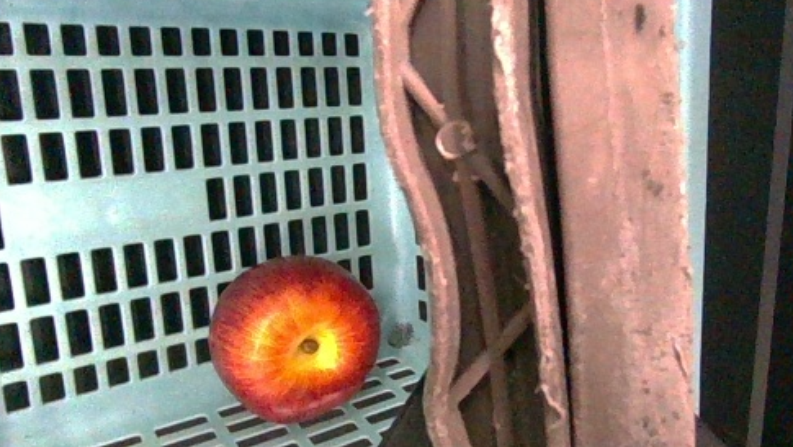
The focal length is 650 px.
The real-world width of the apple is close to 8 cm.
From where the picture was taken, the apple is about 31 cm away.
